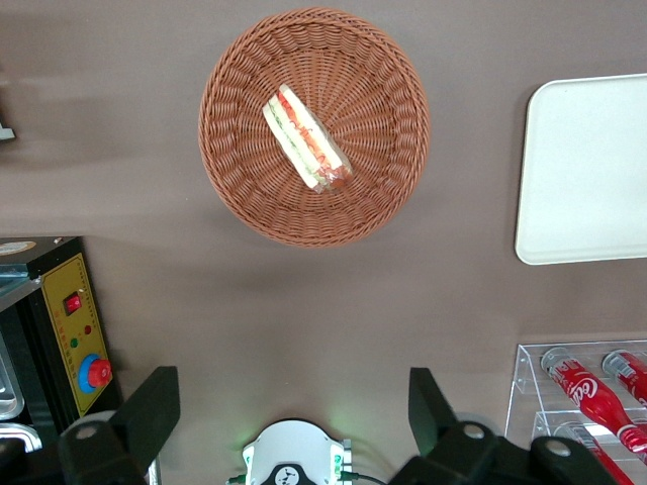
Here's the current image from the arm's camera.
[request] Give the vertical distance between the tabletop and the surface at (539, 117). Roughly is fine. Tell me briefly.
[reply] Measured up from the tabletop, the surface at (539, 117) is at 0 millimetres.
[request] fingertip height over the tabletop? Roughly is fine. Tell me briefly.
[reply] The fingertips are 433 millimetres off the tabletop.
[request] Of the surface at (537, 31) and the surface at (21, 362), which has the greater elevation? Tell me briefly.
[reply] Of the surface at (537, 31) and the surface at (21, 362), the surface at (21, 362) is higher.
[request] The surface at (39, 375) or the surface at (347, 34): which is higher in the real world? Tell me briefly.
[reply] The one that's higher is the surface at (39, 375).
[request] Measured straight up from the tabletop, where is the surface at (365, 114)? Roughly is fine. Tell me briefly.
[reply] Relative to the tabletop, the height of the surface at (365, 114) is 16 millimetres.
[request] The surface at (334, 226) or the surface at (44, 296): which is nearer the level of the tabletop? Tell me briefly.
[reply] Of the surface at (334, 226) and the surface at (44, 296), the surface at (334, 226) is lower.
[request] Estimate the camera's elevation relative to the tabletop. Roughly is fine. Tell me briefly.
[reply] The lens's height over the tabletop is 569 millimetres.
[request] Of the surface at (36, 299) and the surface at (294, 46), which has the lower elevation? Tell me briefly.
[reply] The one that's lower is the surface at (294, 46).
